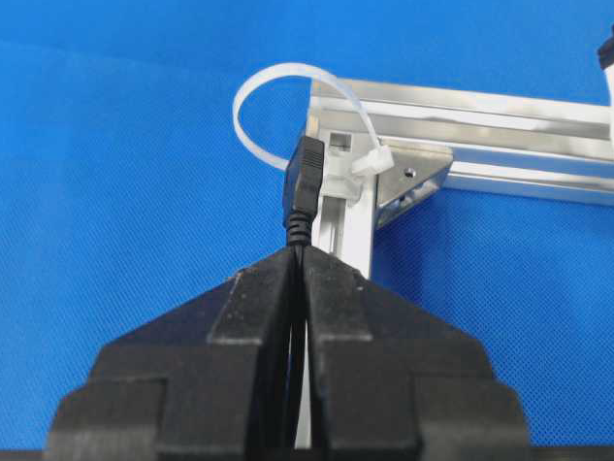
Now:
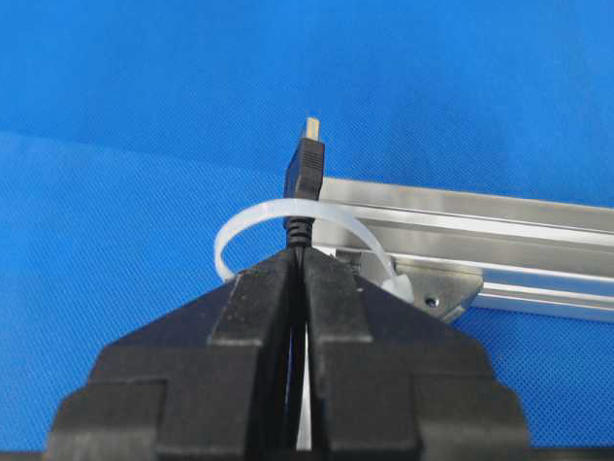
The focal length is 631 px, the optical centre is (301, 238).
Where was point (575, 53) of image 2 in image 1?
out of view
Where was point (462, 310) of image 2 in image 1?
[436, 187]
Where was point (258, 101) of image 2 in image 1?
[268, 24]
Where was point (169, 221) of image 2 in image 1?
[193, 120]
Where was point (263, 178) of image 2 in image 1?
[272, 86]
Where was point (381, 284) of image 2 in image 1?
[367, 156]
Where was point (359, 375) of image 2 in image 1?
on the gripper
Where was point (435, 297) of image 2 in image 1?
[412, 171]
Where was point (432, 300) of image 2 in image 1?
[410, 173]
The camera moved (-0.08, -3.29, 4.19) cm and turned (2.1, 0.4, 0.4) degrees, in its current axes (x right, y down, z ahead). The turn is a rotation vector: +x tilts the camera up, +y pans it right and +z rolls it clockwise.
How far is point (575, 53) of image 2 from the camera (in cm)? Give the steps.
Match in image 1: out of view, so can't triangulate
Depth ~ 26.4 cm
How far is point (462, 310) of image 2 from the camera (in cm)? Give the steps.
Match in image 1: (436, 187)
Lens distortion: small
Corrected for the turn = (436, 187) rotated by (-2.1, -0.4, -0.4) degrees = (431, 209)
Shift in y = 209 - 310 = -101 px
Pixels from centre = 209 - 238 = -29 px
Depth = (focal length * move down - pixels from centre * move ahead) / shift = (631 * (-3.29) - (-29) * 4.19) / (-101) = (-2075.99 - (-121.51)) / (-101) = -1954.48 / (-101) = 19.4 cm
